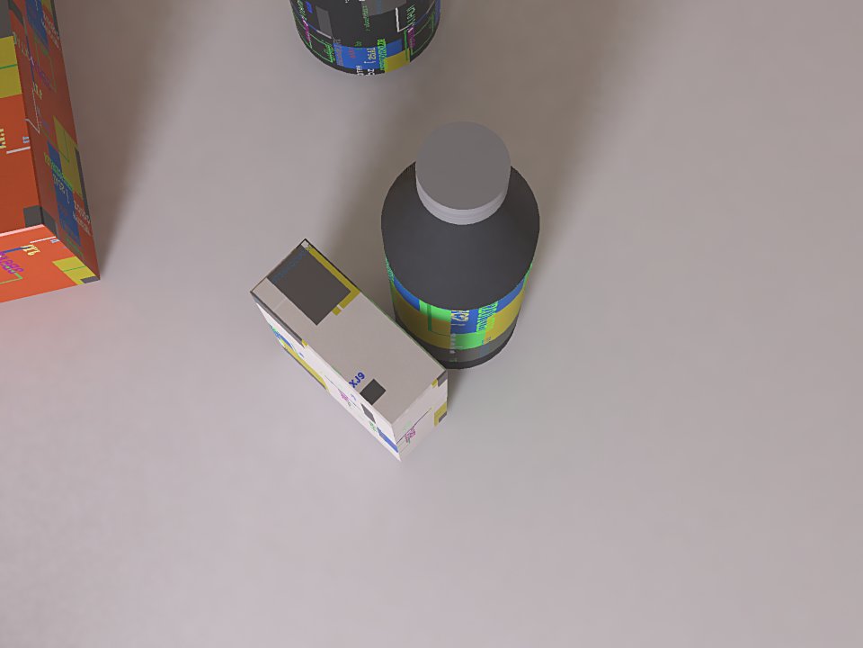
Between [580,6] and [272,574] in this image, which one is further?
[580,6]

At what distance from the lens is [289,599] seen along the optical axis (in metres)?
0.459

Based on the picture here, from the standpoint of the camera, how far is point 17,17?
46.0cm

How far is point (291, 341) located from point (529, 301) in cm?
12.4

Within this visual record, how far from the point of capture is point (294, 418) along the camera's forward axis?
0.480m

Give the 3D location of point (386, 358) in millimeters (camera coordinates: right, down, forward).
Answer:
(-17, 13, 391)

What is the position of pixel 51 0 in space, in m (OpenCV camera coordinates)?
(-0.190, -0.162, 0.531)

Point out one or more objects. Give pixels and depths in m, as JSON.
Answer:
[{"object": "bottle", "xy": [459, 245], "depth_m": 0.354}]

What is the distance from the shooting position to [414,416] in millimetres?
408

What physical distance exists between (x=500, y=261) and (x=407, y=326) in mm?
91

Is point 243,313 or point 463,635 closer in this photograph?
point 463,635

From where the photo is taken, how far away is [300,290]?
0.398 meters

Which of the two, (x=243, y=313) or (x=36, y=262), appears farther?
(x=243, y=313)

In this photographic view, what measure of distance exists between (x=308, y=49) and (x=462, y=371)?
0.180 metres

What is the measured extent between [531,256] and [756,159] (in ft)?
0.615

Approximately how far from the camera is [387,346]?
1.286ft

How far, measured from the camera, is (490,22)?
1.742ft

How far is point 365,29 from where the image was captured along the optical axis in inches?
18.77
